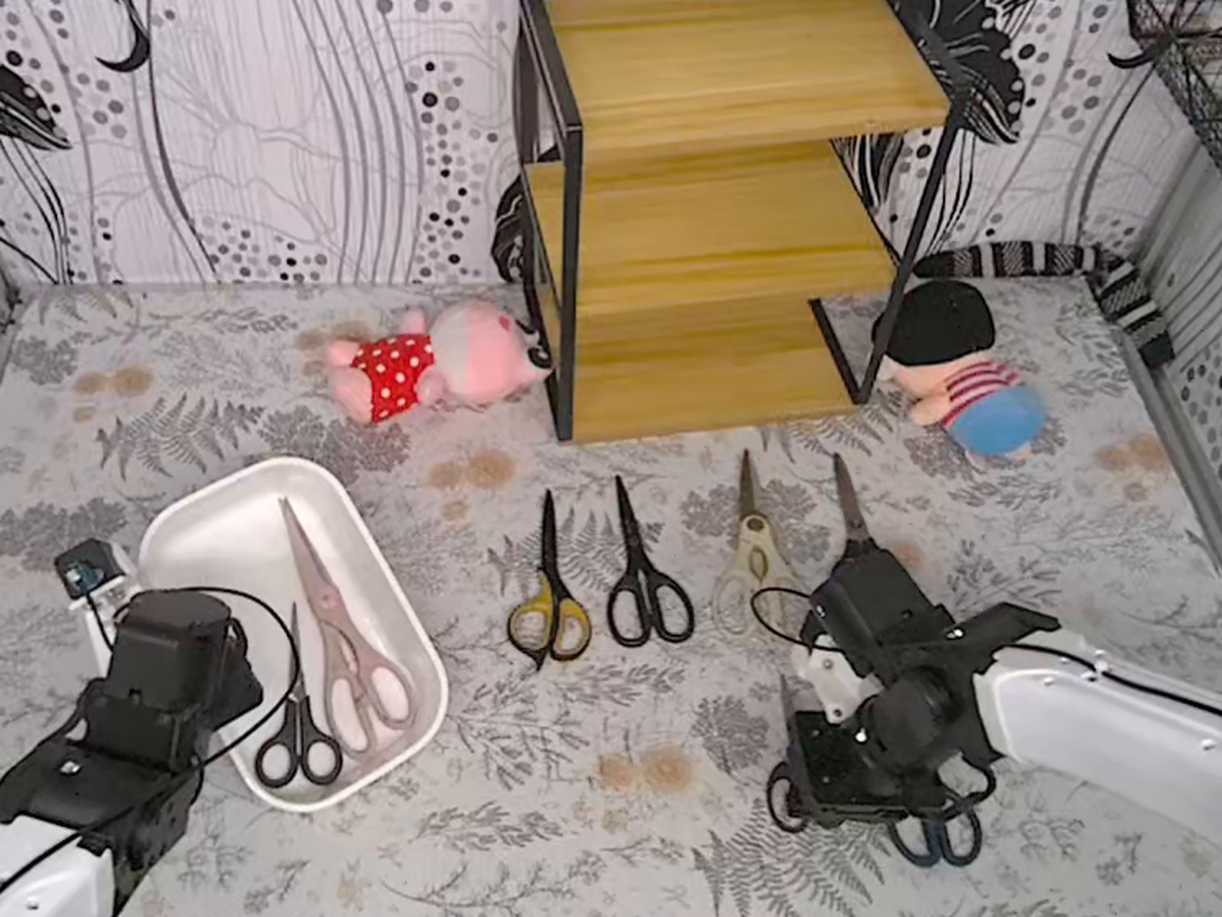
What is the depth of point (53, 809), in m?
0.582
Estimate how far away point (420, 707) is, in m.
0.941
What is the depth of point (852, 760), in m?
0.783
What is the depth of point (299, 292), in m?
1.257
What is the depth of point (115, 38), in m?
1.050
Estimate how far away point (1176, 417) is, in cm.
118.4
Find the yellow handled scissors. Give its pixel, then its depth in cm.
(555, 625), 98.0 cm
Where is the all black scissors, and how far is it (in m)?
(647, 601), 1.003 m
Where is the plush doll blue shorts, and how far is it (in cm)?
(939, 337), 108.8 cm
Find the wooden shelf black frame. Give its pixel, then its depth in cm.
(727, 186), 109.3 cm
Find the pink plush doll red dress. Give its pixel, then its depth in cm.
(469, 351), 109.6 cm
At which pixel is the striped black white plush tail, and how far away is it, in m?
(1127, 291), 1.228 m
